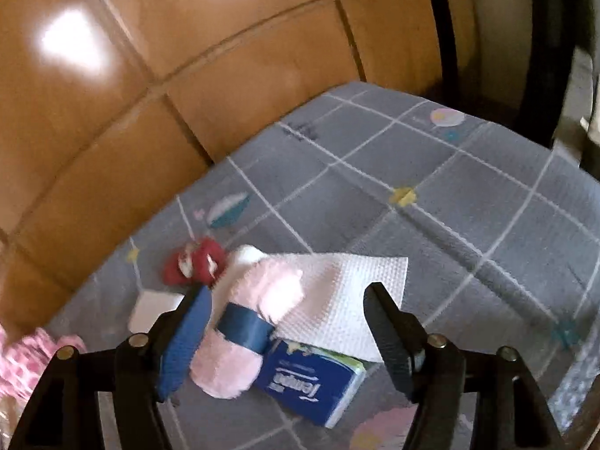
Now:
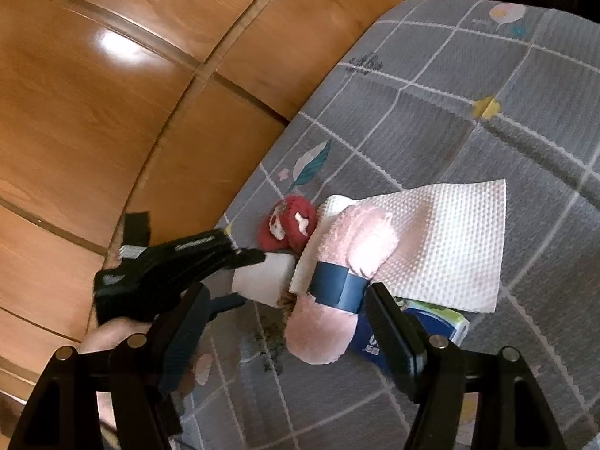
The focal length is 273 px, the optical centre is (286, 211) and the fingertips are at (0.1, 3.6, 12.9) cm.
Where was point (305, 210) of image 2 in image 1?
[217, 254]
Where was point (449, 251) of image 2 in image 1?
[351, 309]
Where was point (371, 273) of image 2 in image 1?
[277, 320]
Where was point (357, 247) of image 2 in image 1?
[269, 295]
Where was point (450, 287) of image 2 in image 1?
[351, 339]
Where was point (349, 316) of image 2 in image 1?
[255, 356]
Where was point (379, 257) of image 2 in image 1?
[286, 308]
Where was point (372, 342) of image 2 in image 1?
[277, 380]
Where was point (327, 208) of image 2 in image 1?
[238, 256]
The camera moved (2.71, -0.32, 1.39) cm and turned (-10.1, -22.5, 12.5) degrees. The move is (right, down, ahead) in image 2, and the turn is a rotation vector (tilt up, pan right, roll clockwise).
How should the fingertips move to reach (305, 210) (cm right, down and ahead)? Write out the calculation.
In image 1: (217, 254)
Lens distortion: too large to triangulate
Depth ~ 27.3 cm
Right of the camera = (x - centre x) * depth / focal length = (305 - 286) * 27.3 / 273 = 1.9 cm
Down from the camera = (y - centre y) * depth / focal length = (210 - 211) * 27.3 / 273 = -0.1 cm
From the fingertips = (right, down, depth) - fingertips = (1.9, -0.1, 27.3) - (0.1, 3.6, 12.9) = (1.8, -3.7, 14.4) cm
Between the fingers? no
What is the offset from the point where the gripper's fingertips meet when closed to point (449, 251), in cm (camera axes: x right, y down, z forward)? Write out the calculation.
In image 1: (351, 309)
Lens distortion: too large to triangulate
Depth ~ 15.4 cm
Right of the camera ~ 10.6 cm
Down from the camera ~ 2.6 cm
From the fingertips = (right, down, depth) - fingertips = (10.6, 2.6, 15.4) - (0.1, 3.6, 12.9) = (10.5, -1.0, 2.5) cm
Between the fingers? no
